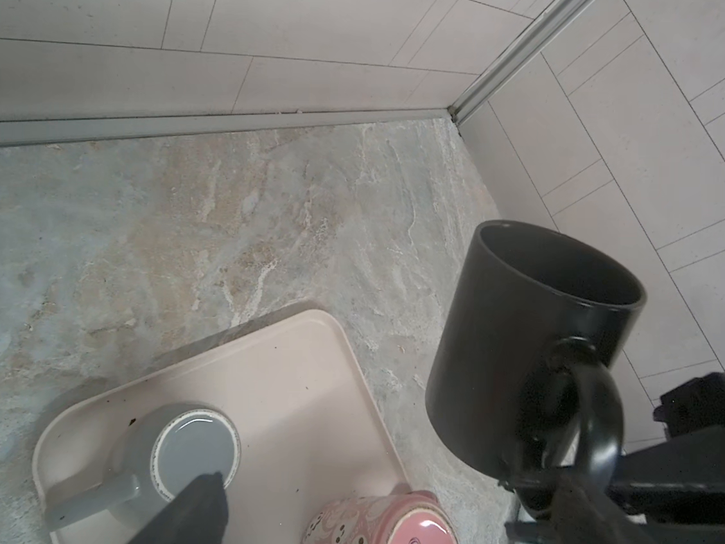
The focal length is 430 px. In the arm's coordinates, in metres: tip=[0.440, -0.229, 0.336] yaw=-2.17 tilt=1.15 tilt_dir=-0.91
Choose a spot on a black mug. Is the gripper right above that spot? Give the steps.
Black mug: pixel (523, 345)
Spot straight below the gripper: (139, 539)
Error right in the picture ~ 0.083 m
Error up in the picture ~ 0.056 m
Picture right, in the arm's axes = (cos(yaw), sin(yaw)) = (cos(-2.17), sin(-2.17)) = (-0.564, -0.826)
Picture up, in the arm's axes = (-sin(yaw), cos(yaw)) = (0.826, -0.564)
Move = error right * picture right + error up * picture up = 0.083 * (-0.564, -0.826) + 0.056 * (0.826, -0.564) = (-0.001, -0.100) m
Goal = tip + move = (0.440, -0.229) + (-0.001, -0.100) = (0.439, -0.329) m
Distance to move = sqrt((-0.001)**2 + (-0.100)**2) = 0.100 m
Lined up (within 0.02 m)? 0.100 >= 0.02, so no
